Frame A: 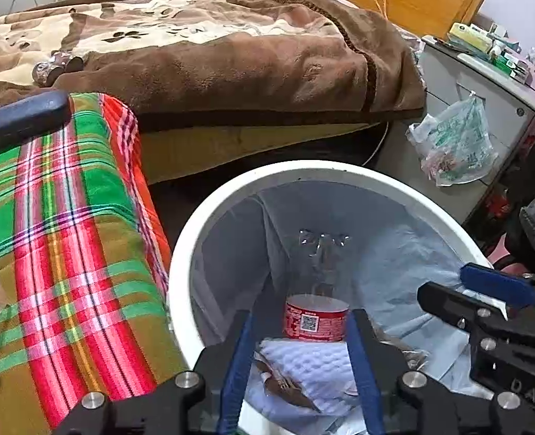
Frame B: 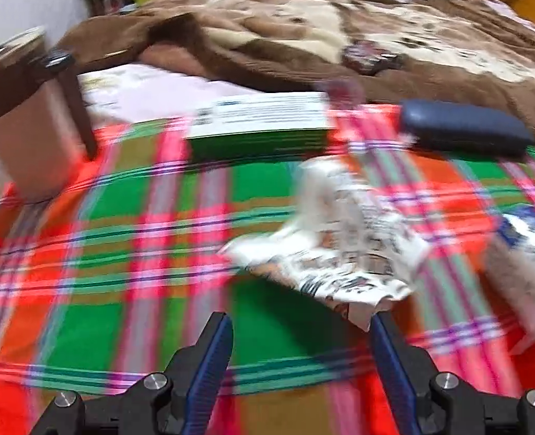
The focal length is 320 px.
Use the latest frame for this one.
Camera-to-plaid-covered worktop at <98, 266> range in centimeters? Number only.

17.7

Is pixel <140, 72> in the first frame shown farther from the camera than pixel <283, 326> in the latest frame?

yes

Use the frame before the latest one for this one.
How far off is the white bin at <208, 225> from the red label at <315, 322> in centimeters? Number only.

12.6

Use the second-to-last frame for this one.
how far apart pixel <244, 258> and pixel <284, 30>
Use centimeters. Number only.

80.9

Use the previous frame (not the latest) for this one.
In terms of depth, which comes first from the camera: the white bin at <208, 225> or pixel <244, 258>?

white bin at <208, 225>

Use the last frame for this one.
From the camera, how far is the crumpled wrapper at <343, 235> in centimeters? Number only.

14.6

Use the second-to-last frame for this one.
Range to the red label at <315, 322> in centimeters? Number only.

26.2

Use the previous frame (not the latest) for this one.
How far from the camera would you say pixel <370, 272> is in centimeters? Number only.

29.9

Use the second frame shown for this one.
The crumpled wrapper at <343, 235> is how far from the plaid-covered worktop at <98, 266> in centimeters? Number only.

14.6

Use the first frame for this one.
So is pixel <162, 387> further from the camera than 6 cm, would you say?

yes

